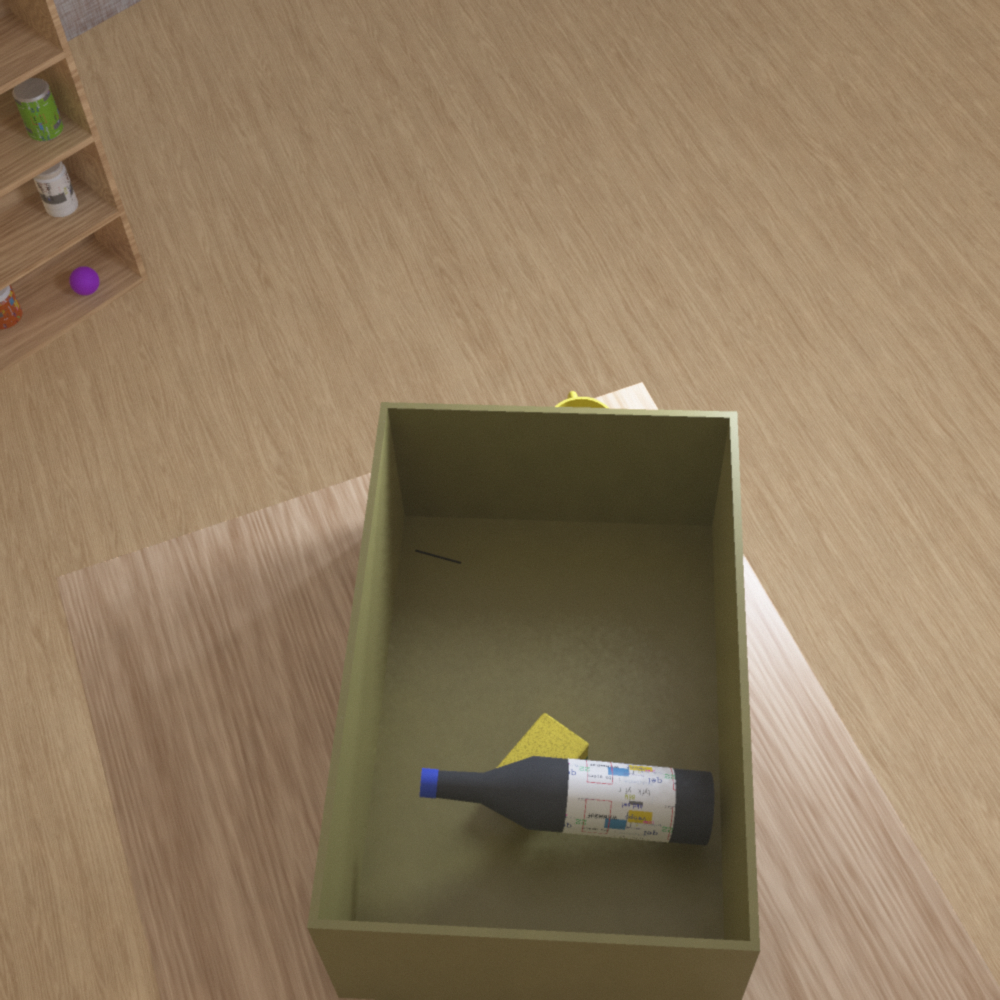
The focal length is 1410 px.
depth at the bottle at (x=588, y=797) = 144 centimeters
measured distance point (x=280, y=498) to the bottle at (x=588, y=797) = 163 centimeters
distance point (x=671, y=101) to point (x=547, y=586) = 225 centimeters
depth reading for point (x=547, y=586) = 171 centimeters
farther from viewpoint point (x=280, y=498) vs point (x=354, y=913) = point (x=280, y=498)
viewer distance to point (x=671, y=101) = 362 centimeters
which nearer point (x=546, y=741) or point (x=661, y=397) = point (x=546, y=741)
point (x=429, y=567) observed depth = 173 centimeters
